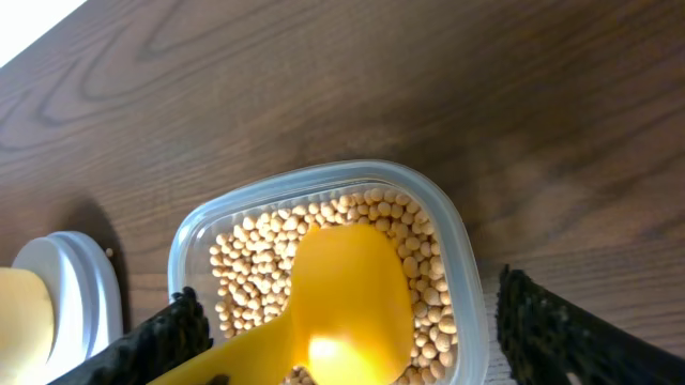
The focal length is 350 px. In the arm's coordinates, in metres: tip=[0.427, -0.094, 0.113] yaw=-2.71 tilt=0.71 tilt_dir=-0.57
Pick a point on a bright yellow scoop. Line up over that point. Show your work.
Bright yellow scoop: at (340, 347)
Spot straight below the gripper: (369, 303)
Offset right in the image ~ -0.007 m
Offset up in the image ~ -0.013 m
Image right, in the arm's axes = (cos(yaw), sin(yaw)) = (cos(-2.71), sin(-2.71)) = (-0.908, -0.418)
Image up, in the arm's axes = (-sin(yaw), cos(yaw)) = (0.418, -0.908)
Move = offset right * image right + offset up * image up = -0.007 * (-0.908, -0.418) + (-0.013) * (0.418, -0.908) = (0.001, 0.015) m
New position = tip + move = (0.427, -0.094) + (0.001, 0.015) = (0.428, -0.079) m
Length of the move = sqrt(0.001**2 + 0.015**2) = 0.015 m
Lined up already (within 0.02 m)? 0.015 < 0.02, so yes
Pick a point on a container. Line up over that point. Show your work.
Container: at (317, 183)
Spot straight below the gripper: (369, 303)
Offset right in the image ~ -0.036 m
Offset up in the image ~ 0.047 m
Image right, in the arm's axes = (cos(yaw), sin(yaw)) = (cos(-2.71), sin(-2.71)) = (-0.908, -0.418)
Image up, in the arm's axes = (-sin(yaw), cos(yaw)) = (0.418, -0.908)
Move = offset right * image right + offset up * image up = -0.036 * (-0.908, -0.418) + 0.047 * (0.418, -0.908) = (0.052, -0.028) m
New position = tip + move = (0.427, -0.094) + (0.052, -0.028) = (0.479, -0.122) m
Length of the move = sqrt(0.052**2 + (-0.028)**2) = 0.059 m
Lined up already (within 0.02 m)? 0.059 >= 0.02, so no
